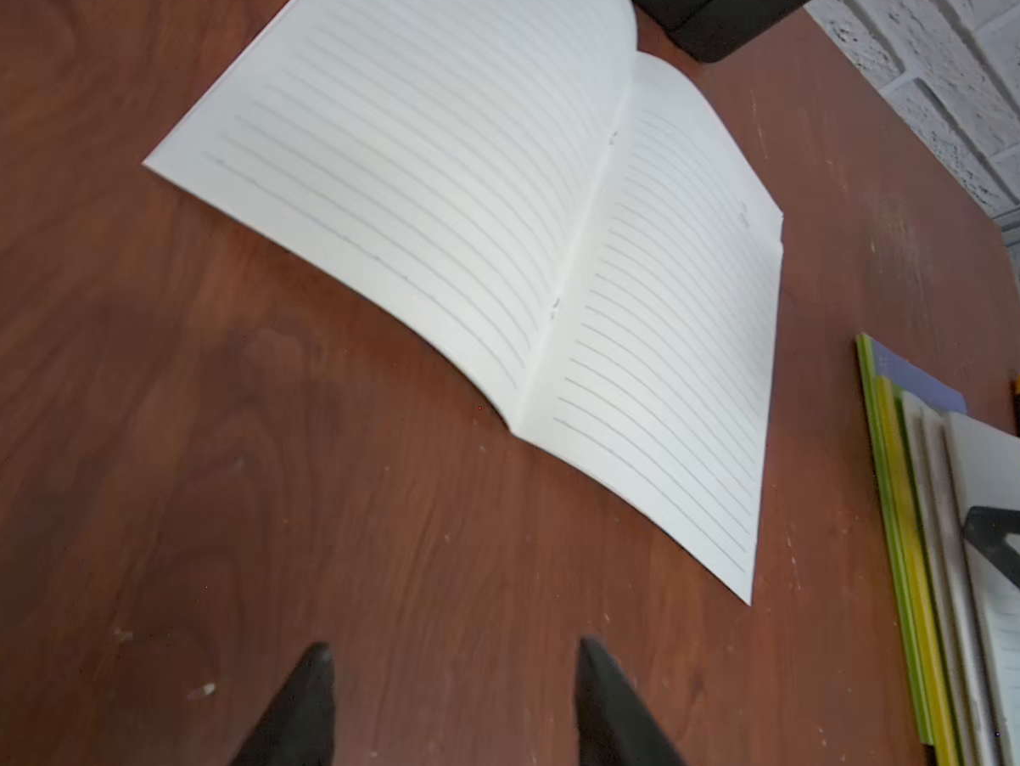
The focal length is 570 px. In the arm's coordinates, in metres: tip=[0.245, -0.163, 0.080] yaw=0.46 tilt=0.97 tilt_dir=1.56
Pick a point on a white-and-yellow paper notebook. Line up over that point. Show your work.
White-and-yellow paper notebook: pixel (440, 132)
Where the gripper would land: (314, 627)
Offset right in the picture: about 0.033 m
Offset up in the picture: about 0.159 m
Picture right, in the arm's axes = (cos(yaw), sin(yaw)) = (cos(0.46), sin(0.46)) = (0.896, 0.444)
Picture up, in the arm's axes = (-sin(yaw), cos(yaw)) = (-0.444, 0.896)
Move = offset right * picture right + offset up * picture up = 0.033 * (0.896, 0.444) + 0.159 * (-0.444, 0.896) = (-0.041, 0.157) m
New position = tip + move = (0.245, -0.163) + (-0.041, 0.157) = (0.204, -0.006) m
Length of the move = sqrt((-0.041)^2 + 0.157^2) = 0.162 m
Lined up before the move (within 0.02 m)? 0.162 >= 0.02, so no
